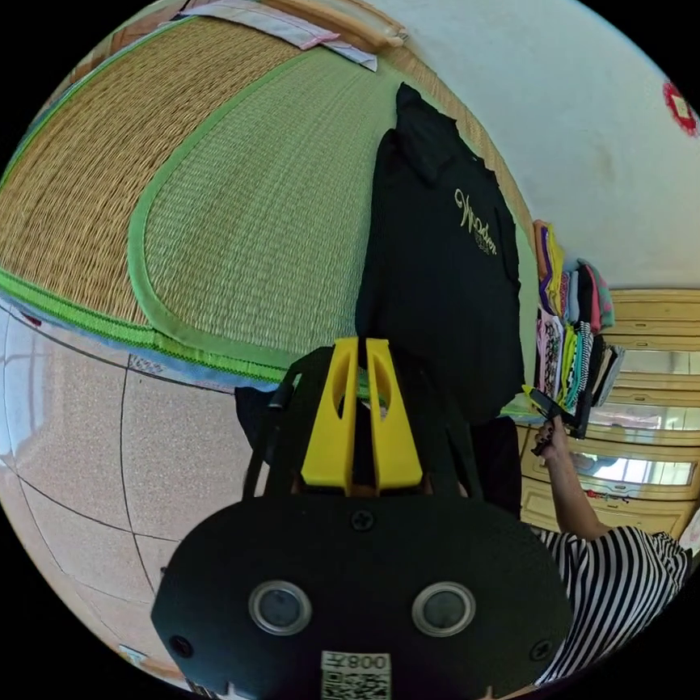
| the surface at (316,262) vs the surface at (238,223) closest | the surface at (238,223) |
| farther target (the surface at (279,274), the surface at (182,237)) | the surface at (279,274) |
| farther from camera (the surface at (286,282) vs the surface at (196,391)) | the surface at (196,391) |
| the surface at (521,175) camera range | 95.3 cm |
